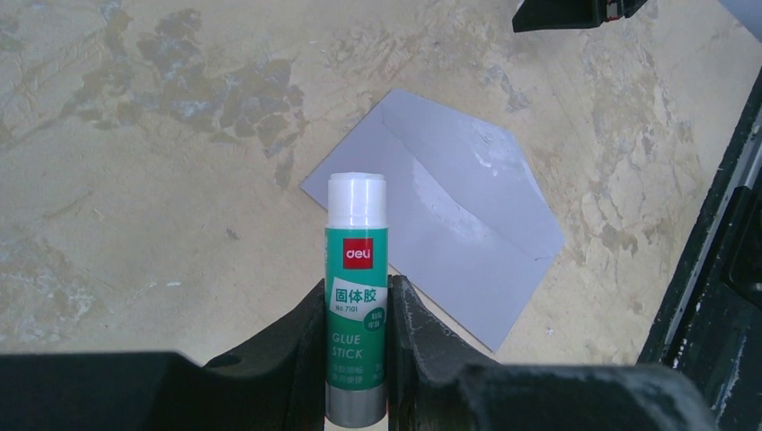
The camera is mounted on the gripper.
- Say the depth of the glue stick. In centimeters, please. Use a full sentence.
- The estimated depth of the glue stick from the camera is 11.0 cm.
- I'm about to grab the small white cap. How wide is it (centimeters)? Use a full sentence.
- To fit around the small white cap, the fingers should spread 1.7 cm.
